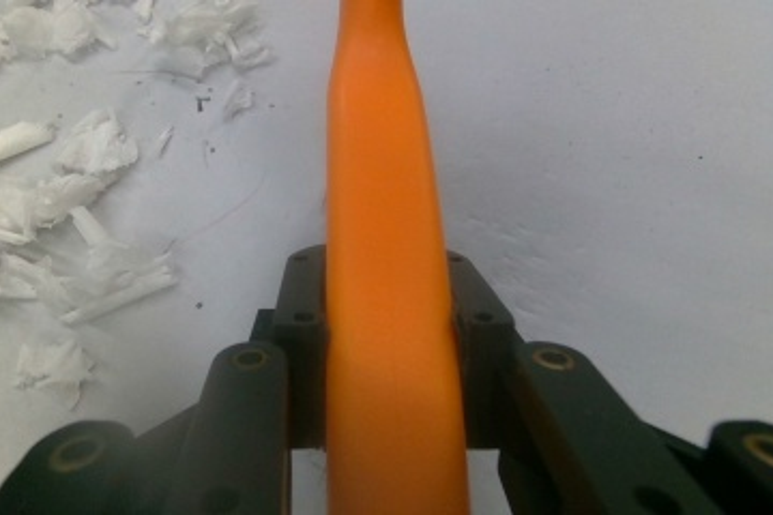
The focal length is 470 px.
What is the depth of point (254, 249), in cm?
16.3
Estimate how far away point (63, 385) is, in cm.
14.7
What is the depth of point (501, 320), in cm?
7.8
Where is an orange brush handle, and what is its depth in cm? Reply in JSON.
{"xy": [394, 398], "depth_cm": 7.5}
